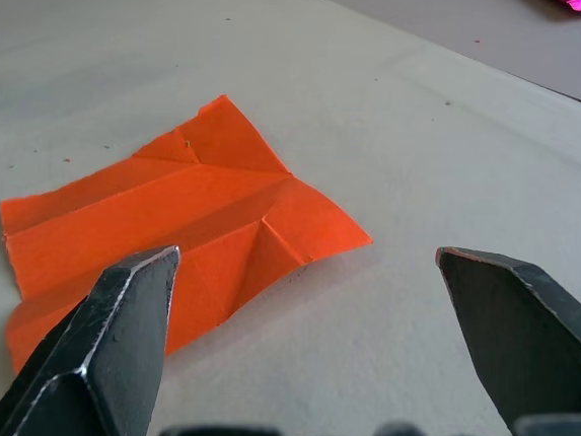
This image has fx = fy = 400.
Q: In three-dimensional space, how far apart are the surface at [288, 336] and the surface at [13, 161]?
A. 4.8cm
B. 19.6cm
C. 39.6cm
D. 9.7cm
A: B.
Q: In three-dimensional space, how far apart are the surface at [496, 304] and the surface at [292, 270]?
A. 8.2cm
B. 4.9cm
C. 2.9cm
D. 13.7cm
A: A.
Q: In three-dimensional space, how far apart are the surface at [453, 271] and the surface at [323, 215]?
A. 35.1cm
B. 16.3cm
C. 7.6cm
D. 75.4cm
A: C.
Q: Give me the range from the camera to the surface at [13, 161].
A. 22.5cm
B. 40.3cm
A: A.
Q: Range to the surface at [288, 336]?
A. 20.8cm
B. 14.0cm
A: B.
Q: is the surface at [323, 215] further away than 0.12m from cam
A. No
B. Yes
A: B.
